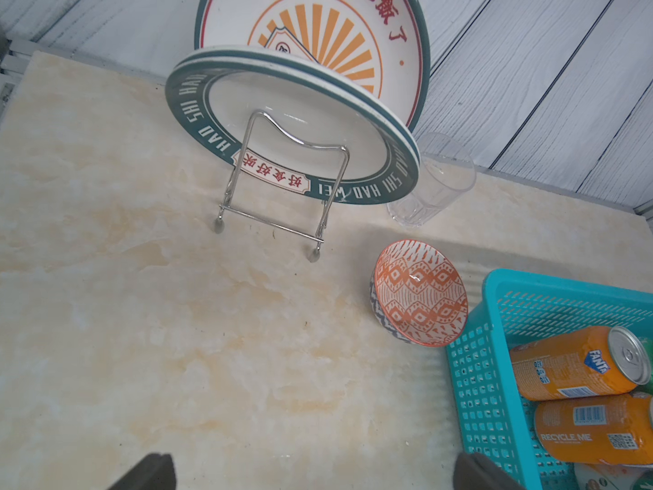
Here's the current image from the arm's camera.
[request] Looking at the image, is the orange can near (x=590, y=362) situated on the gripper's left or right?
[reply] From the hand's current position, the orange can near (x=590, y=362) is to the right.
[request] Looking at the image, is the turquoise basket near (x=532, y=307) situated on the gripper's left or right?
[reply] From the hand's current position, the turquoise basket near (x=532, y=307) is to the right.
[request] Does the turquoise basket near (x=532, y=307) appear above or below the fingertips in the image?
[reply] In the image, the turquoise basket near (x=532, y=307) is above the fingertips.
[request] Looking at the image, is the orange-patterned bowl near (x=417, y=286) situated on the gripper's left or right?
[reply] From the hand's current position, the orange-patterned bowl near (x=417, y=286) is to the right.
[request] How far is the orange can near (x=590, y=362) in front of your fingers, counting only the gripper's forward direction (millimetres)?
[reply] In the gripper's forward direction, the gap from the tips to the orange can near (x=590, y=362) measures 173 mm.
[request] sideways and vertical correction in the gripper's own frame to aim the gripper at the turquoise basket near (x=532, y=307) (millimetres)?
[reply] The sideways and vertical offset from the gripper's axis to the turquoise basket near (x=532, y=307) is 259 mm to the right and 89 mm down.
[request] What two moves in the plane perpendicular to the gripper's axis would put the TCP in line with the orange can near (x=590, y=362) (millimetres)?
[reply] Aligning the claw with the orange can near (x=590, y=362) in the gripper's frame takes 280 mm to the right and 108 mm down.
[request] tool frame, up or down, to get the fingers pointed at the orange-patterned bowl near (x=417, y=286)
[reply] In the end effector's frame, the vertical direction toward the orange-patterned bowl near (x=417, y=286) is down.
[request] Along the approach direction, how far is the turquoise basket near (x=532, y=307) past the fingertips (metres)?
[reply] Along the gripper's pointing direction, the turquoise basket near (x=532, y=307) lies ahead of the fingertips by 0.237 m.
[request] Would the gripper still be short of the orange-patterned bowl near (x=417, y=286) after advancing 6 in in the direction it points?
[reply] Yes
